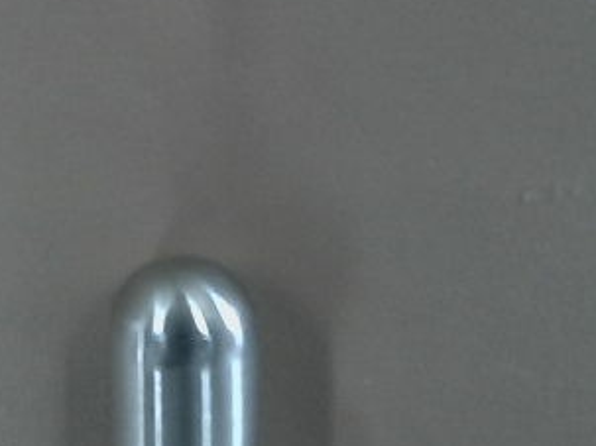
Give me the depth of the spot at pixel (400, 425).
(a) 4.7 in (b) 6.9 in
b
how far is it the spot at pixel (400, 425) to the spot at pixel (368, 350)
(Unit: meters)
0.016 m
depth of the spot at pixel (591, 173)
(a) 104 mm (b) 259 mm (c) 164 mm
c
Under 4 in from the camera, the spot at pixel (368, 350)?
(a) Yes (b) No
b
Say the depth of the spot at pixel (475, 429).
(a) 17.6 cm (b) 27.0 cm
a
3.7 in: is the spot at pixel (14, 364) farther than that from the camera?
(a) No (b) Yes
b
